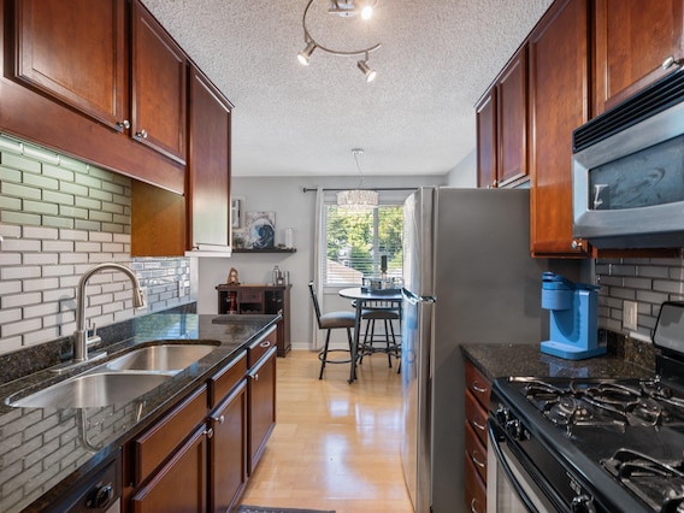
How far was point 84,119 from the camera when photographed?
124 cm

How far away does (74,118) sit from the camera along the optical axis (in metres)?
1.19

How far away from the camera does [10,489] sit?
2.32 ft

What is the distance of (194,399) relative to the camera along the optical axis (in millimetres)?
1356

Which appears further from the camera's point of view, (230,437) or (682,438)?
(230,437)

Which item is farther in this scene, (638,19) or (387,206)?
(387,206)

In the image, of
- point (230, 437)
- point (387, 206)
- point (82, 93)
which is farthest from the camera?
point (387, 206)

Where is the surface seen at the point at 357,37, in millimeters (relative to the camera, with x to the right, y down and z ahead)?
(75, -1039, 1742)

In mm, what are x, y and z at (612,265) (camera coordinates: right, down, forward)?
(1197, 40, 1577)

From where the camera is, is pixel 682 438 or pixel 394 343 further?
pixel 394 343

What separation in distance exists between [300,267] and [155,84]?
3533mm

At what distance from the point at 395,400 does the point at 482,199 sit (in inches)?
87.0

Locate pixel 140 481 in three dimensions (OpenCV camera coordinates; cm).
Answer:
(-55, 62, 103)

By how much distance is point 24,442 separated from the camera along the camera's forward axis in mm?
870

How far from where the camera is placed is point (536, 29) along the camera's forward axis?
1.61 metres

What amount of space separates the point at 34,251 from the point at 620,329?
2377mm

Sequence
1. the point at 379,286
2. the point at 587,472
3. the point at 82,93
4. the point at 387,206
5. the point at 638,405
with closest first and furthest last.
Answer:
the point at 587,472
the point at 638,405
the point at 82,93
the point at 379,286
the point at 387,206

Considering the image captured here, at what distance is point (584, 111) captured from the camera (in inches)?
49.4

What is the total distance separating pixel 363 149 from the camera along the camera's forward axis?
3697 millimetres

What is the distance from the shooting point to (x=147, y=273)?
7.29 ft

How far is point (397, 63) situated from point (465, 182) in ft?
7.50

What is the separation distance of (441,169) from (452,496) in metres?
3.68

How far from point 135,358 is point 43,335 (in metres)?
0.38
